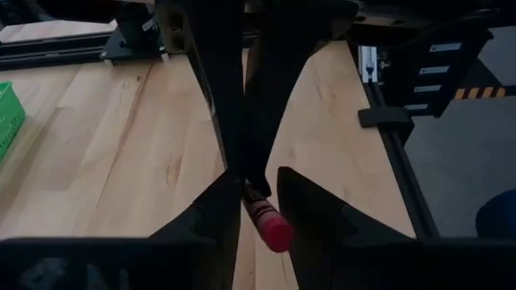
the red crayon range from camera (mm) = 77
